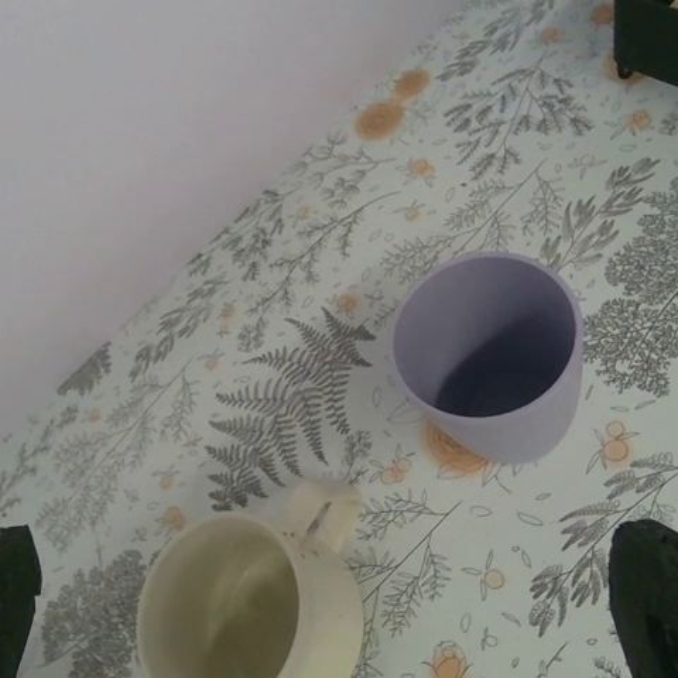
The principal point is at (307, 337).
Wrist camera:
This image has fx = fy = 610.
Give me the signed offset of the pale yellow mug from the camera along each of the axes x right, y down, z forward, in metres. -0.033, 0.150, 0.348
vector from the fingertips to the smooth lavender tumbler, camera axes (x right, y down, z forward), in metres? 0.088, -0.042, 0.204
